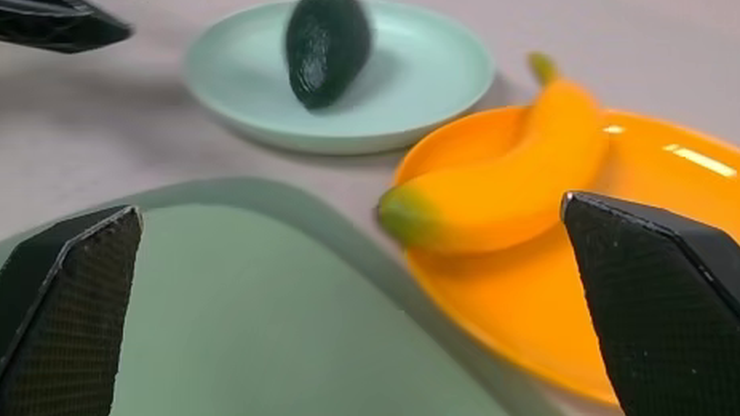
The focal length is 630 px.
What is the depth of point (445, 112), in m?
0.36
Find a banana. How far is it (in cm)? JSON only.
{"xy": [496, 205], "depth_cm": 25.2}
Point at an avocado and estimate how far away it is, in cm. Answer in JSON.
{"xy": [328, 37], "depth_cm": 36.1}
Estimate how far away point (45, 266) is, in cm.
7.2
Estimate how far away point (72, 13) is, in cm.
26.5
